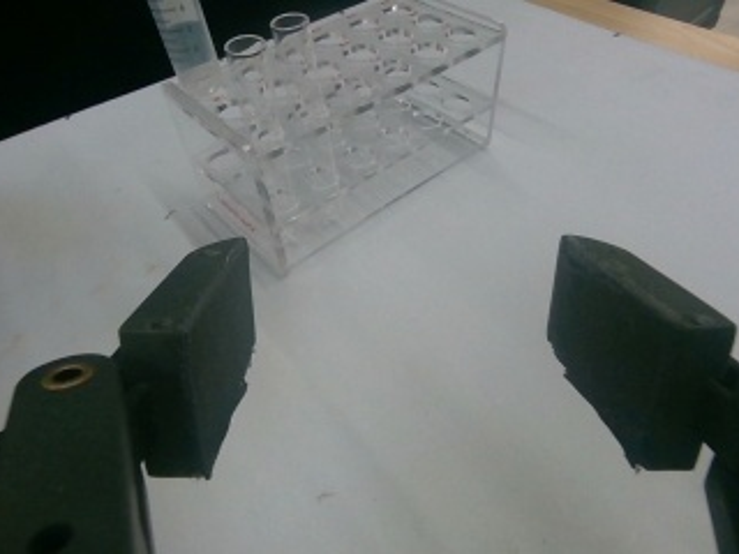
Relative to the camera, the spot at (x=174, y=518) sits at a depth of 175mm.
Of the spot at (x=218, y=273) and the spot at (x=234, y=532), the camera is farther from the spot at (x=234, y=532).
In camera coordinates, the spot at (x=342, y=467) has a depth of 184mm.
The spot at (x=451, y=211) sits 271mm from the camera.
